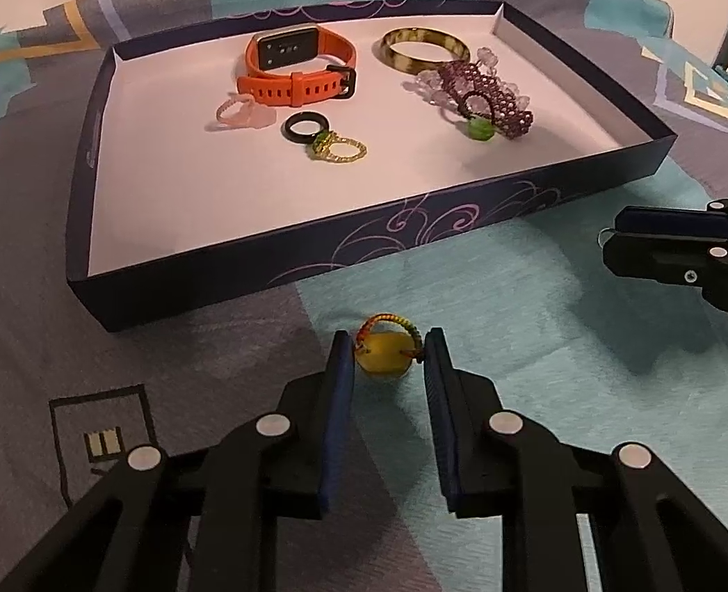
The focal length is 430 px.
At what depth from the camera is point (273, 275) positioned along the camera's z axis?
0.477 feet

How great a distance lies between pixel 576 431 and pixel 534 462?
0.076 metres

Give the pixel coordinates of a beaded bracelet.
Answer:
(480, 99)

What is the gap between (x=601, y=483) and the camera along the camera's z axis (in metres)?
0.068

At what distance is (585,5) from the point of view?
36.9 centimetres

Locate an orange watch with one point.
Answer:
(300, 72)

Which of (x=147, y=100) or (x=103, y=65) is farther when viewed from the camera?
(x=147, y=100)

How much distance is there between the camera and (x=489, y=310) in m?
0.155

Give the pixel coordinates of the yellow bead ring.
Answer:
[384, 355]

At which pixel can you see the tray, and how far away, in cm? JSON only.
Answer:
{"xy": [313, 252], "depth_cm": 14.4}

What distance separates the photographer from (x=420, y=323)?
150mm

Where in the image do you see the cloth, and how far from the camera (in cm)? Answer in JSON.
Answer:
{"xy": [522, 315], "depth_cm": 15.4}

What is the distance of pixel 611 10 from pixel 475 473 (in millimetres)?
572

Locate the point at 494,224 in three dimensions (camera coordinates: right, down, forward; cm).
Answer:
(5.6, -3.0, 17.7)

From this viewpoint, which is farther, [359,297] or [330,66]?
[330,66]

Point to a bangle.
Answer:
[425, 51]

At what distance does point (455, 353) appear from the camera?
0.145m

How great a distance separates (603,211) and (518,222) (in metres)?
0.054

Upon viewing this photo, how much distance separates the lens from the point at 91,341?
133 millimetres

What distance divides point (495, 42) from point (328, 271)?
254 mm

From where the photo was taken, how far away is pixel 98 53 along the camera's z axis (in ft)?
0.834

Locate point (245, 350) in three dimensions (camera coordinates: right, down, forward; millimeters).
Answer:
(-40, 19, 140)

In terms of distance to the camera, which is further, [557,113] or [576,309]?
[557,113]
